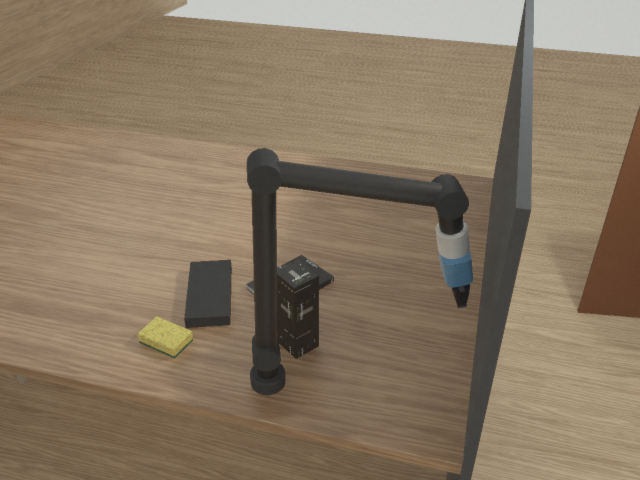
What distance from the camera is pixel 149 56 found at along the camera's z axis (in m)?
5.12

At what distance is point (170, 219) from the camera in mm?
1880

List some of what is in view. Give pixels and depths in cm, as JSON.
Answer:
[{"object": "sponge", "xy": [165, 337], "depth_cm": 144.7}]

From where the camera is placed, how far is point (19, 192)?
2.00m

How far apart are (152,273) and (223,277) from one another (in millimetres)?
200

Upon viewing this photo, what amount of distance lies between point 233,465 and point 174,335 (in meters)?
0.82

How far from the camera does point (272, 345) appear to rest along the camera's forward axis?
129.2cm

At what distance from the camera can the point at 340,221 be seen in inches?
73.73

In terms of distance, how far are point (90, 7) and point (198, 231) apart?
4001 mm

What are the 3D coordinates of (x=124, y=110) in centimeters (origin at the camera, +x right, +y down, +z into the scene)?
(-128.0, -84.8, 429.8)

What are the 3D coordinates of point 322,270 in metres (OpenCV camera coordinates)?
(0.006, 0.077, 1.662)

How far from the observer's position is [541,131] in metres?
4.05

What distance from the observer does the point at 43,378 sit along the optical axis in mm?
1414

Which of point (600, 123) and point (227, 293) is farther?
point (600, 123)

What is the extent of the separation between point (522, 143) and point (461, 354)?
58.1 cm

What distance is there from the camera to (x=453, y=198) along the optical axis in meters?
1.10

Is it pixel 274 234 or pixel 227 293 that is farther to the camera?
pixel 227 293

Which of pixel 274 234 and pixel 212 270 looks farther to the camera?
pixel 212 270
